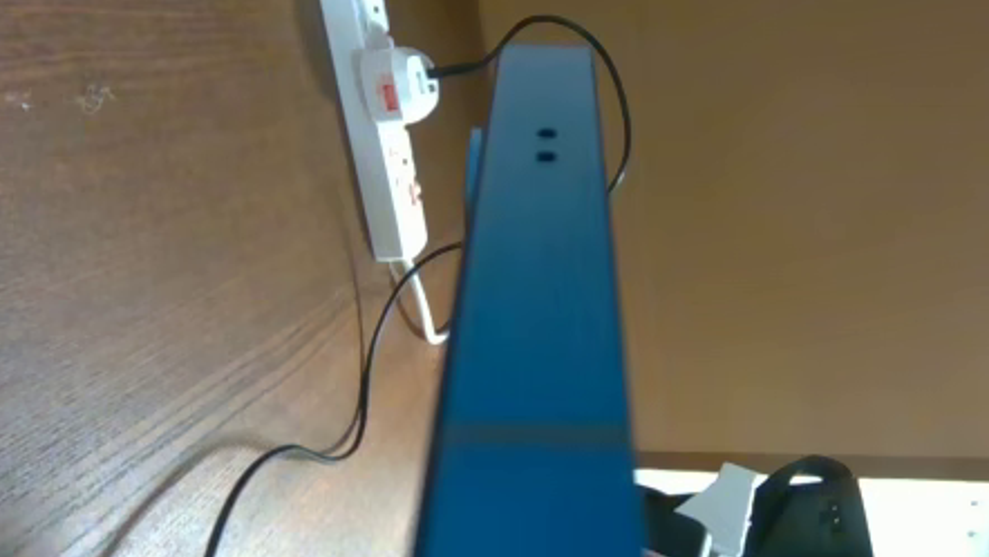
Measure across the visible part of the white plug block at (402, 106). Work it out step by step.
Real span ≈ 6.5 cm
Edge pixels: (346, 119), (436, 100)
Span in pixels = √((436 − 346)² + (119 − 100)²) = 92 px
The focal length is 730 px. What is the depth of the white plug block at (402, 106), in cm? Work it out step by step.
Depth = focal length × real span ÷ span in pixels = 730 × 6.5 ÷ 92 = 51.6 cm
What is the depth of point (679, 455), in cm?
99.4
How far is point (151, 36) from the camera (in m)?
0.34
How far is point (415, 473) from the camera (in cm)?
61.2
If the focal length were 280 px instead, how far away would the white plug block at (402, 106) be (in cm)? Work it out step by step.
Depth = focal length × real span ÷ span in pixels = 280 × 6.5 ÷ 92 = 19.8 cm
